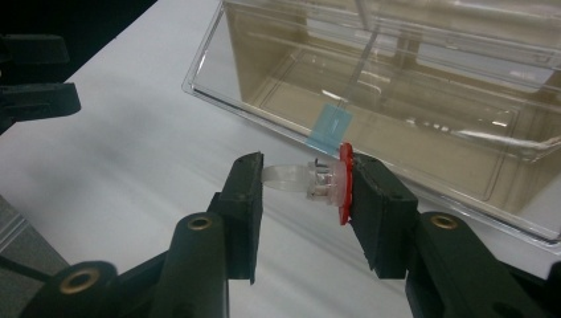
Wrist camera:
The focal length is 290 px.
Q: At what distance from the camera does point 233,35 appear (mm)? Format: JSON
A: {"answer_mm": 259}
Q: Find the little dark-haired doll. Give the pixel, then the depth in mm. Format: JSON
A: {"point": null, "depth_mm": null}
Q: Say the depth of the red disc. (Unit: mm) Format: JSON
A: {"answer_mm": 94}
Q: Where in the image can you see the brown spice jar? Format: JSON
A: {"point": null}
